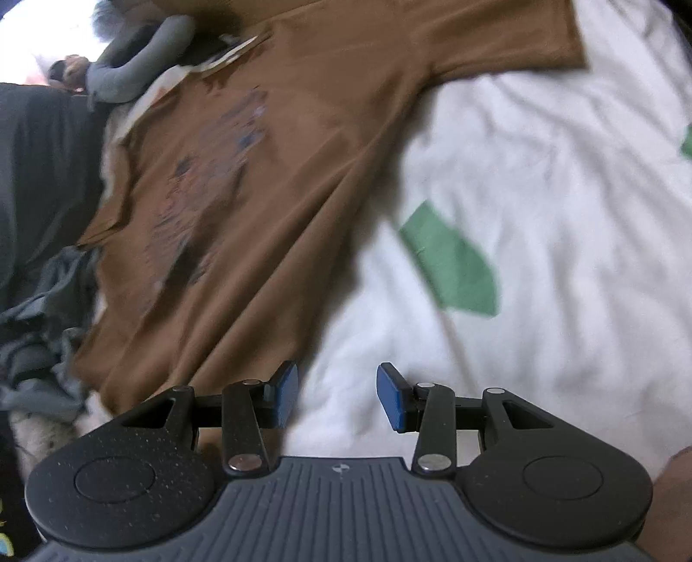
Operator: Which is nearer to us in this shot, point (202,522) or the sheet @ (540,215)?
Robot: point (202,522)
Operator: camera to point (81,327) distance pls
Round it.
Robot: approx. 43cm
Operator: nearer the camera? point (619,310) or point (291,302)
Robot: point (619,310)
